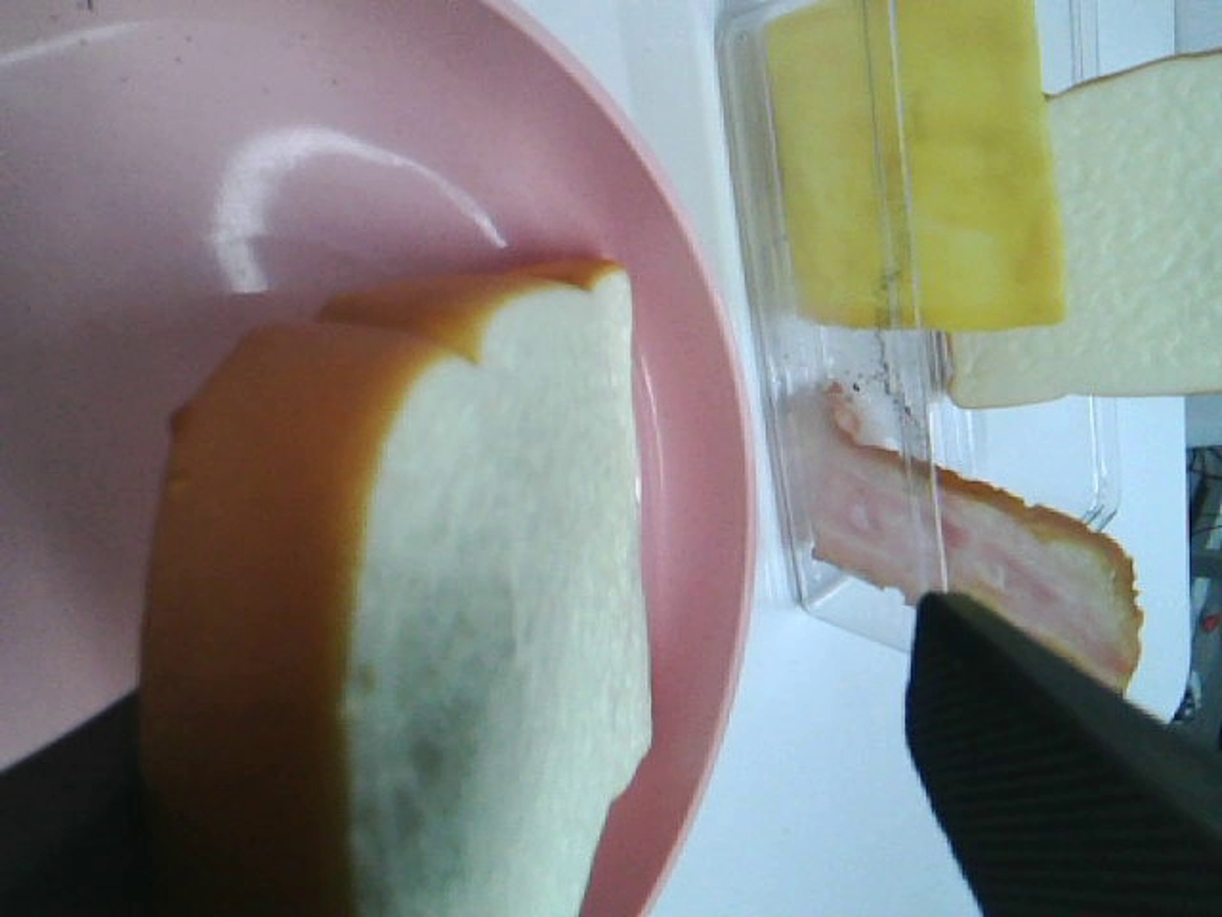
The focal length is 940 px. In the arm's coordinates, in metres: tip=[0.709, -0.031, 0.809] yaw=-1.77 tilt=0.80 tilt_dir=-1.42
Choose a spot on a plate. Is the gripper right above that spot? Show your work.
Plate: at (218, 163)
Where the gripper would land: (318, 553)
Gap right in the image ≈ -0.017 m
Gap up in the image ≈ 0.067 m
Image right, in the arm's axes = (cos(yaw), sin(yaw)) = (cos(-1.77), sin(-1.77)) = (-0.198, -0.980)
Image up, in the arm's axes = (-sin(yaw), cos(yaw)) = (0.980, -0.198)
Move = gap right × image right + gap up × image up = -0.017 × (-0.198, -0.980) + 0.067 × (0.980, -0.198) = (0.069, 0.003) m
Goal = tip + move = (0.709, -0.031) + (0.069, 0.003) = (0.778, -0.028) m
Distance to move = √(0.069² + 0.003²) = 0.069 m
Lined up (within 0.02 m)? 0.069 ≥ 0.02, so no
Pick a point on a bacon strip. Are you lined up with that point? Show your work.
Bacon strip: at (1051, 574)
Where the gripper would land: (318, 553)
Gap right in the image ≈ 0.141 m
Gap up in the image ≈ -0.014 m
Image right, in the arm's axes = (cos(yaw), sin(yaw)) = (cos(-1.77), sin(-1.77)) = (-0.198, -0.980)
Image up, in the arm's axes = (-sin(yaw), cos(yaw)) = (0.980, -0.198)
Move = gap right × image right + gap up × image up = 0.141 × (-0.198, -0.980) + (-0.014) × (0.980, -0.198) = (-0.042, -0.135) m
Goal = tip + move = (0.709, -0.031) + (-0.042, -0.135) = (0.667, -0.166) m
Distance to move = √((-0.042)² + (-0.135)²) = 0.141 m
Lined up (within 0.02 m)? 0.141 ≥ 0.02, so no
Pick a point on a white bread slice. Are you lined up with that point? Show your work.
White bread slice: at (1138, 132)
Where the gripper would land: (318, 553)
Gap right in the image ≈ 0.235 m
Gap up in the image ≈ 0.099 m
Image right, in the arm's axes = (cos(yaw), sin(yaw)) = (cos(-1.77), sin(-1.77)) = (-0.198, -0.980)
Image up, in the arm's axes = (-sin(yaw), cos(yaw)) = (0.980, -0.198)
Move = gap right × image right + gap up × image up = 0.235 × (-0.198, -0.980) + 0.099 × (0.980, -0.198) = (0.050, -0.250) m
Goal = tip + move = (0.709, -0.031) + (0.050, -0.250) = (0.759, -0.281) m
Distance to move = √(0.050² + (-0.250)²) = 0.255 m
Lined up (within 0.02 m)? 0.255 ≥ 0.02, so no
